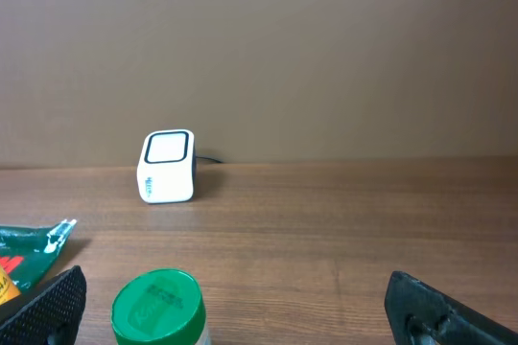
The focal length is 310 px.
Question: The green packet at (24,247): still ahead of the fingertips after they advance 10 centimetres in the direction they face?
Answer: yes

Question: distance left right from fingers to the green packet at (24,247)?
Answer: left by 27.6 centimetres

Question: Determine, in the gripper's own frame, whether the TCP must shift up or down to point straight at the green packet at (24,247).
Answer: down

